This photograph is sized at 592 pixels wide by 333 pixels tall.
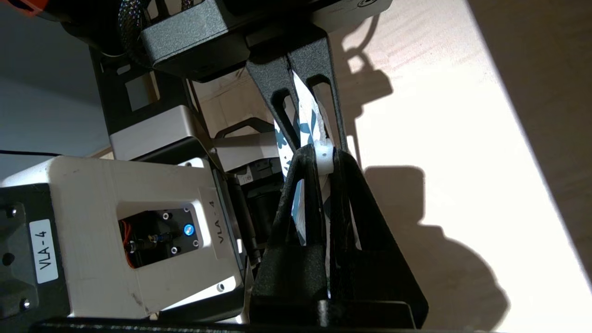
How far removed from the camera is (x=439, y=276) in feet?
0.826

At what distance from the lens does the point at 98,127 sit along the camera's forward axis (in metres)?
1.110

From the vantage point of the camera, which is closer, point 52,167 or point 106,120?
point 52,167

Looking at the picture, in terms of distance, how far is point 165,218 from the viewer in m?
0.456

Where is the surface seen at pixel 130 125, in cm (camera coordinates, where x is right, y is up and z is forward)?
(-26.0, 6.3, 46.2)

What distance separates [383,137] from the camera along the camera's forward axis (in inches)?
10.77

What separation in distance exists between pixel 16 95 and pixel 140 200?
79.1cm

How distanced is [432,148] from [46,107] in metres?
1.044

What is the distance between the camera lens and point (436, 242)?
0.254m

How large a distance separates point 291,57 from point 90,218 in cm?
19.7

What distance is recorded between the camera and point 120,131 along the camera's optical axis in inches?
18.18

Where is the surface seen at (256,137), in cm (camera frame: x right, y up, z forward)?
(-12.1, 8.4, 86.7)

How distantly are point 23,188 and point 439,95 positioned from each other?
0.321 meters

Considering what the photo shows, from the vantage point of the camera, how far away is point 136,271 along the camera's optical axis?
251 mm

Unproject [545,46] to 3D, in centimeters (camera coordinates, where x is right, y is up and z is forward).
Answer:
(20.1, 9.7, 24.3)

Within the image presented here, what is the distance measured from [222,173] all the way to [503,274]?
37.7 cm

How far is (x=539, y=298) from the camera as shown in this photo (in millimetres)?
231

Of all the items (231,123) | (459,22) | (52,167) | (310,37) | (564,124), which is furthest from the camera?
(231,123)

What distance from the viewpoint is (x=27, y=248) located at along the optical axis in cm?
18.7

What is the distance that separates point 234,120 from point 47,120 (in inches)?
22.73

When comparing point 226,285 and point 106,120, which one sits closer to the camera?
point 226,285

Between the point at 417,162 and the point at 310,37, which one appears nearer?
the point at 310,37

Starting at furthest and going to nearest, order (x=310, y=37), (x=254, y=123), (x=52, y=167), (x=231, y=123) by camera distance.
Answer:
(x=231, y=123)
(x=254, y=123)
(x=52, y=167)
(x=310, y=37)
